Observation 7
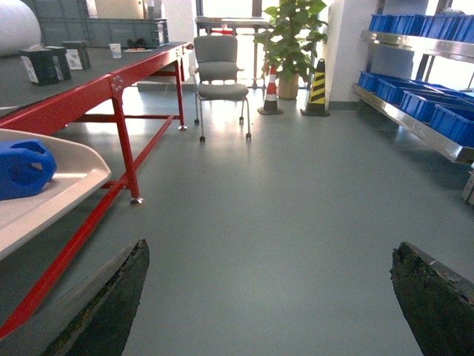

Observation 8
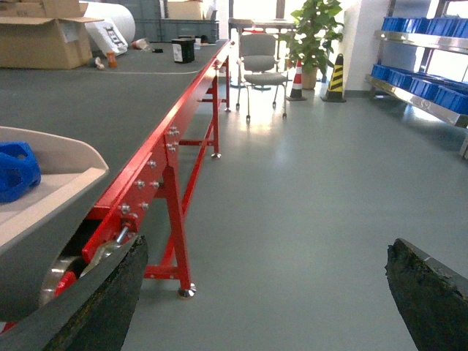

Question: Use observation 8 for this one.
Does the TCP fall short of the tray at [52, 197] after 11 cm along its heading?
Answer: Yes.

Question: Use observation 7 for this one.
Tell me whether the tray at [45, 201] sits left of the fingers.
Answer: Yes.

